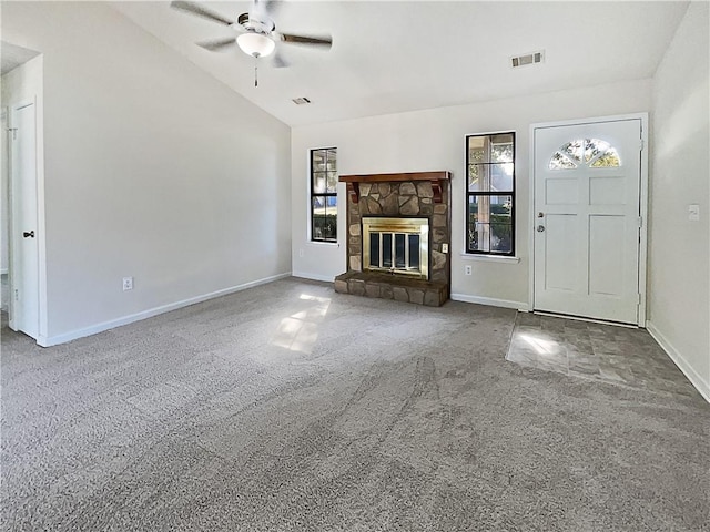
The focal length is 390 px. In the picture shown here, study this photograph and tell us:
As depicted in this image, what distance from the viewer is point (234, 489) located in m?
1.68

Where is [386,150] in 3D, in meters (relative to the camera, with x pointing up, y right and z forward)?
(1.60, 0.44, 5.44)

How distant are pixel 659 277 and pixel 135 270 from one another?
5.11 m

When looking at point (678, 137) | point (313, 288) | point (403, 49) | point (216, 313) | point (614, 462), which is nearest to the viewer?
point (614, 462)

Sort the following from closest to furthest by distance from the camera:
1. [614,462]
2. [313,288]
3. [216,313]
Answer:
[614,462] < [216,313] < [313,288]

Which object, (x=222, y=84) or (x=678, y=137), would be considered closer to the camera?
(x=678, y=137)

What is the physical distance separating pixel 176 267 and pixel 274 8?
9.94 feet

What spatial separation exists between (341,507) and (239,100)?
5.14 metres

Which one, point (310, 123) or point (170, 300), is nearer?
point (170, 300)

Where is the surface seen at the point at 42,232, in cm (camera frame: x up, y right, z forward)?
(29, -269, 339)

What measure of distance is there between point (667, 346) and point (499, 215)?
210 centimetres

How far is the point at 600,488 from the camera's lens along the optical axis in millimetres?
1682

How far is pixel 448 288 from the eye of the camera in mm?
5059

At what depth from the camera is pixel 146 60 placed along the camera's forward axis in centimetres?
411

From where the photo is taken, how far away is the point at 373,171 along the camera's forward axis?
558 centimetres

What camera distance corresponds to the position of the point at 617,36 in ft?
10.5

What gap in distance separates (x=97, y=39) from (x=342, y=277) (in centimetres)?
366

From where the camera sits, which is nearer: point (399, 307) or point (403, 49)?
point (403, 49)

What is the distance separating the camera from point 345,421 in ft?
7.27

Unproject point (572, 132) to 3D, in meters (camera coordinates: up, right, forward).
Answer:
(1.40, 2.28, 4.12)

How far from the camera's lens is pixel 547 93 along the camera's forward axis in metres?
4.25

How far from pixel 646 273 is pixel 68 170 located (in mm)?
5513

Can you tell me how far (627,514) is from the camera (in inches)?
60.4
